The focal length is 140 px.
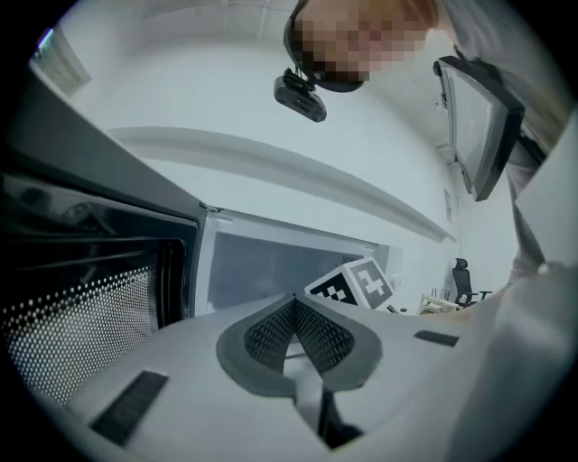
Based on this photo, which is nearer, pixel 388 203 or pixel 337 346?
pixel 337 346

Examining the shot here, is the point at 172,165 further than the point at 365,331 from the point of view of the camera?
Yes

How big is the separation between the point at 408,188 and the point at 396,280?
121.6 centimetres

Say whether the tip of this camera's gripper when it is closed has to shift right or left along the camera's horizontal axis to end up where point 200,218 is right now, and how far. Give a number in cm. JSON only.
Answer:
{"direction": "left", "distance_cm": 10.0}

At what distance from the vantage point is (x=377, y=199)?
1.002m

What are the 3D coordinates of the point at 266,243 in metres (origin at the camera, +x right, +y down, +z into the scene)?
(-0.035, 0.018, 0.198)

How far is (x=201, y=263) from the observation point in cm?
15.1

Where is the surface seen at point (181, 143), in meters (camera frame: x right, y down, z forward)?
(-0.677, -0.545, 0.630)

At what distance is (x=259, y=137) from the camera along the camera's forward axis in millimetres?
629

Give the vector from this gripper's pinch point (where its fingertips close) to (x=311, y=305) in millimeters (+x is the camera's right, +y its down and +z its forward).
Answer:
(6, -2, -24)

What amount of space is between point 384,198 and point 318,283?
3.682ft

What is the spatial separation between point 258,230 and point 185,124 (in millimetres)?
849

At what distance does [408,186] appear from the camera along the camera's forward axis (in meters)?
0.977

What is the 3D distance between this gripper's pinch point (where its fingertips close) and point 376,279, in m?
0.098

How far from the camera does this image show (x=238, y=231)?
0.169 m

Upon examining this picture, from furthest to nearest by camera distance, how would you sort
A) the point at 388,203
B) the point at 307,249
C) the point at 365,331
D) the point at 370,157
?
the point at 388,203 → the point at 370,157 → the point at 307,249 → the point at 365,331

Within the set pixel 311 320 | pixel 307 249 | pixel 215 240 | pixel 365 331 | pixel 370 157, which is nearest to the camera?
pixel 365 331

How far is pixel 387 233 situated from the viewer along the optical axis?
3.446 ft

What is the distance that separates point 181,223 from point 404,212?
62.15 inches

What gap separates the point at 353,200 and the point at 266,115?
810 millimetres

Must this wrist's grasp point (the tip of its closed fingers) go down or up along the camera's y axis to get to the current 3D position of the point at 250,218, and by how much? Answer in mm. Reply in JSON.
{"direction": "up", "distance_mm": 69}

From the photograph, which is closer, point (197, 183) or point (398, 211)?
point (197, 183)

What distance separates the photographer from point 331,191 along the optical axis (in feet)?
2.958

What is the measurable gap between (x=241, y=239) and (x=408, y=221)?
1.620 meters

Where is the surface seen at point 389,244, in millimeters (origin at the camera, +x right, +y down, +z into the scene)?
(881, 118, 1053)

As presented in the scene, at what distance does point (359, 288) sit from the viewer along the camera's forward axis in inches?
4.82

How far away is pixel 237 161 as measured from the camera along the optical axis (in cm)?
73.3
